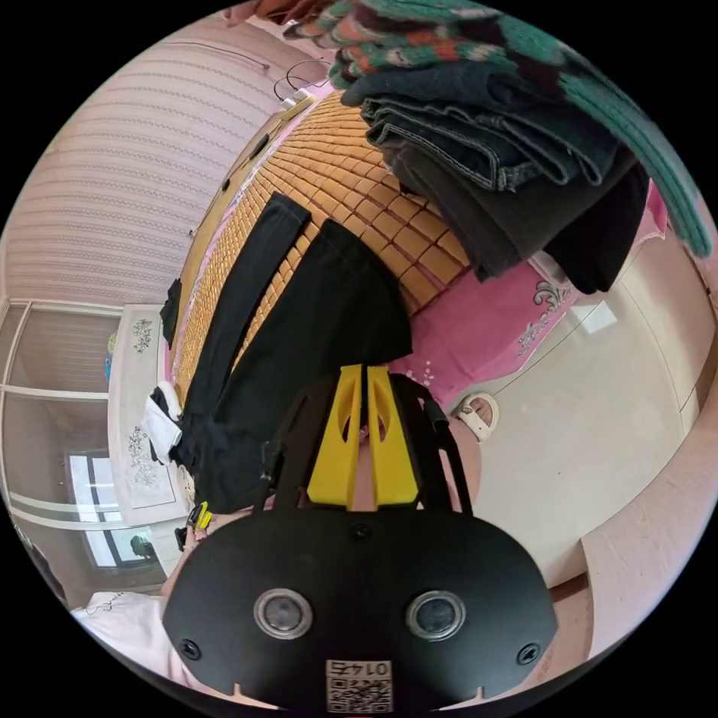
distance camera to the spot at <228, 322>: 41 cm
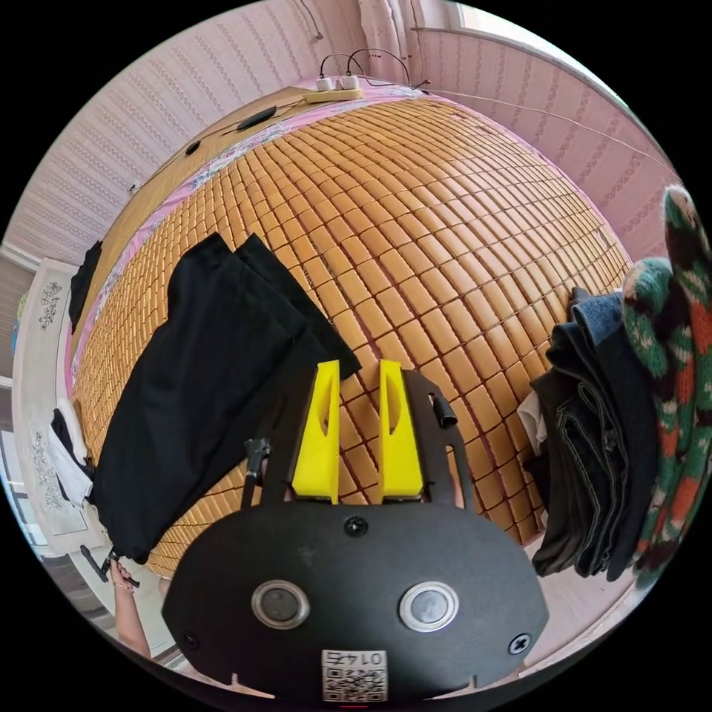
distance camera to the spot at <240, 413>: 19 cm
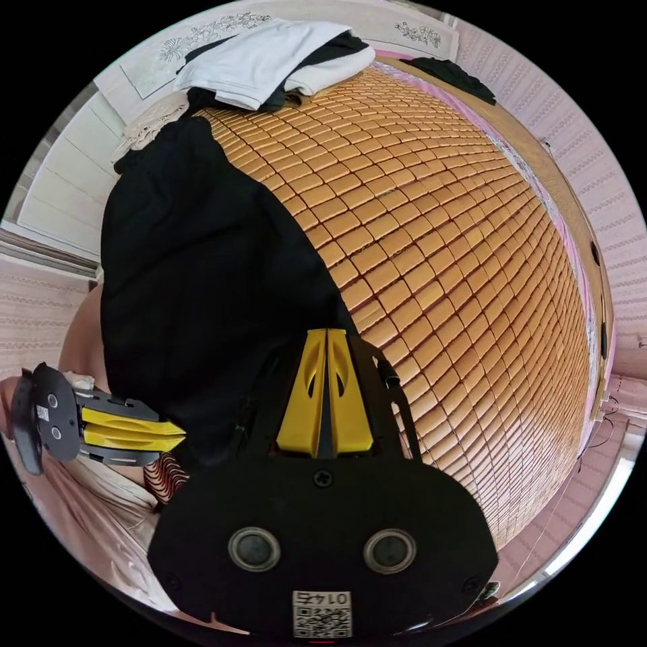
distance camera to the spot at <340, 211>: 19 cm
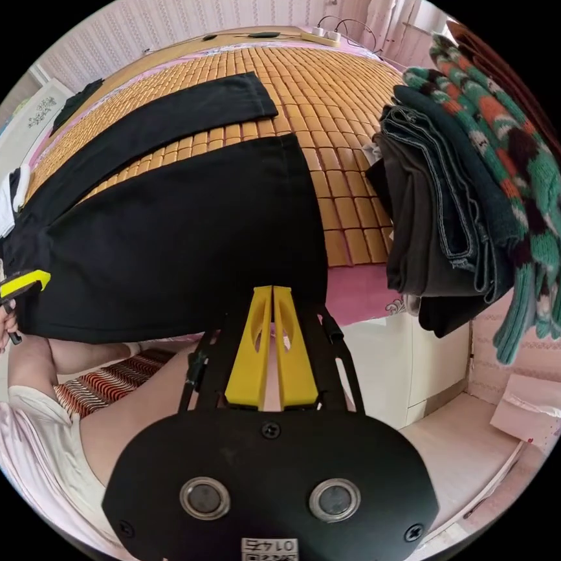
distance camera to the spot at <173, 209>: 17 cm
